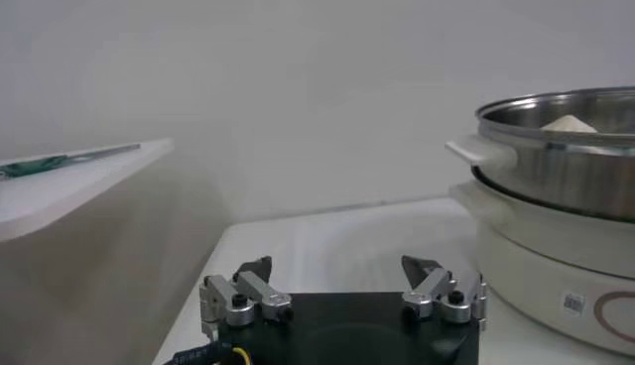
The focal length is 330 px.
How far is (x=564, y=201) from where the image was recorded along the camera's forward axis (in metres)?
0.29

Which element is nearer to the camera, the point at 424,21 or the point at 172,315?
the point at 424,21

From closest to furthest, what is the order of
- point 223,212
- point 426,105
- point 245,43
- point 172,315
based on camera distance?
point 245,43
point 426,105
point 223,212
point 172,315

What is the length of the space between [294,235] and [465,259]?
0.996 feet

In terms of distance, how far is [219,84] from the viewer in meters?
0.62

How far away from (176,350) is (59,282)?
575 millimetres

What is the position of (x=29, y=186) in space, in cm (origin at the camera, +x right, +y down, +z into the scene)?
(-33.1, 0.2, 36.7)

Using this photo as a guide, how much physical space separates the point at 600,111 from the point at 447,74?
9.98 inches

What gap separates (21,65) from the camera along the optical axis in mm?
592

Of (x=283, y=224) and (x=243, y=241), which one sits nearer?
(x=243, y=241)

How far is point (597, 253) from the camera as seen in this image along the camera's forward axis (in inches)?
11.21

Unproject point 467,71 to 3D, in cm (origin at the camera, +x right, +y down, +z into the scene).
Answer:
(28.7, -22.1, 63.1)

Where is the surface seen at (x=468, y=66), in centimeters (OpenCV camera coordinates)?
(28.8, -23.0, 62.9)

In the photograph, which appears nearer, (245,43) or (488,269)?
(488,269)

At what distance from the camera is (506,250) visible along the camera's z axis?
366 millimetres

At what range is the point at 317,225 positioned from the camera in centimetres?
65.8

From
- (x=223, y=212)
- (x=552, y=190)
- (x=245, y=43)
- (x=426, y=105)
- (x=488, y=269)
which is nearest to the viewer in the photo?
(x=552, y=190)

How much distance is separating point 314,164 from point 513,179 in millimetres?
409

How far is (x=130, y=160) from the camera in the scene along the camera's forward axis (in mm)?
457

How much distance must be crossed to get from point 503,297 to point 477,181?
143 millimetres

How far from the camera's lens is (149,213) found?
0.70 m

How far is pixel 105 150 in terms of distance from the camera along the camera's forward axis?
0.51 m

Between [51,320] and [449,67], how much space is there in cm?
107.6
